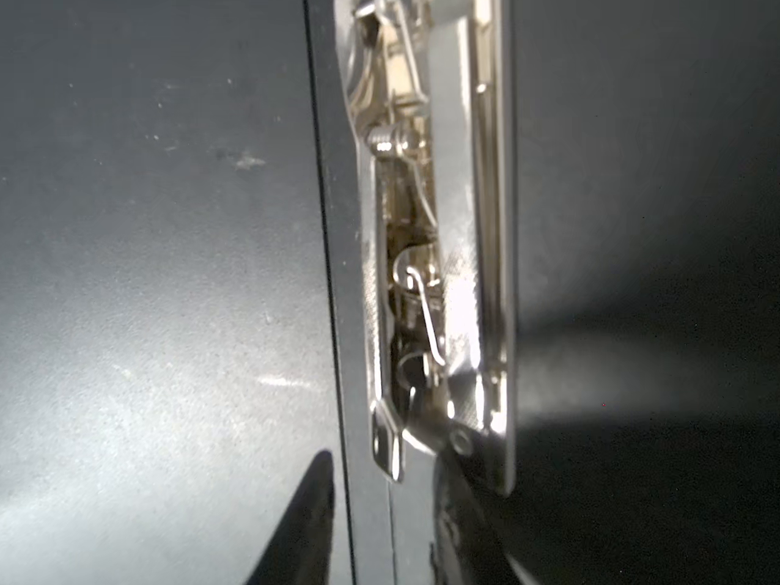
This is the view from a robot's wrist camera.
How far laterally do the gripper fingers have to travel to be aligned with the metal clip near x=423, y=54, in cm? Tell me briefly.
From here, 0.8 centimetres right.

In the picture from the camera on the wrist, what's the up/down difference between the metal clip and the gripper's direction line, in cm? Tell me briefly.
Approximately 8.2 centimetres up.

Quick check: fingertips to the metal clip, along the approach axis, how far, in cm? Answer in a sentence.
The metal clip is 2.1 centimetres ahead.

